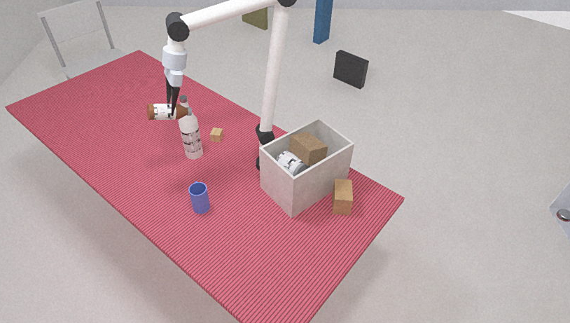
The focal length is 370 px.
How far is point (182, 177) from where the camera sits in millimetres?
1560

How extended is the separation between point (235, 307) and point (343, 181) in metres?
0.606

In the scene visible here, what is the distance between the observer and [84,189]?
8.159 feet

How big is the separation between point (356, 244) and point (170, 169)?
0.828 m

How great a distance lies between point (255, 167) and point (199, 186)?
0.941ft

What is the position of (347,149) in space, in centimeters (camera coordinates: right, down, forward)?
(23.6, -4.4, 139.8)

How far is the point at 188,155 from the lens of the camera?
162.8 cm

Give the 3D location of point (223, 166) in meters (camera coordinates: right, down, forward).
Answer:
(-0.264, 0.021, 1.611)

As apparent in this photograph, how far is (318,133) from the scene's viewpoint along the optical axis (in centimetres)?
155.1

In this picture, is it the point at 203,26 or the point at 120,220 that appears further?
the point at 120,220

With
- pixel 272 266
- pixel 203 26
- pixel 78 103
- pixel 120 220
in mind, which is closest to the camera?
pixel 203 26

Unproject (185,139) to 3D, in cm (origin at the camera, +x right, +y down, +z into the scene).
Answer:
(-41.3, -9.0, 156.0)

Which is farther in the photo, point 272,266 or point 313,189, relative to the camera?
point 313,189

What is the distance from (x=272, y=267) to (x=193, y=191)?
414 mm

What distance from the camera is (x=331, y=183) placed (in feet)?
4.834

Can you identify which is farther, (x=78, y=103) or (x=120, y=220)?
(x=120, y=220)

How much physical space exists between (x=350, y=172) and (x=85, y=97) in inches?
55.70

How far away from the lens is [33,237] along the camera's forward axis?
7.279ft

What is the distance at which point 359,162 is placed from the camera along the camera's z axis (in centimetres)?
272.6

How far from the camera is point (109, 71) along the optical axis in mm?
2124

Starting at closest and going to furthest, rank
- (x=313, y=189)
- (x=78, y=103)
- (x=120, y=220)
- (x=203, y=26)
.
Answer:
(x=203, y=26) < (x=313, y=189) < (x=78, y=103) < (x=120, y=220)

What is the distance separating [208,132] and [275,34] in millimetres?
719

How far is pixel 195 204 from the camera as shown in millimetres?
1394
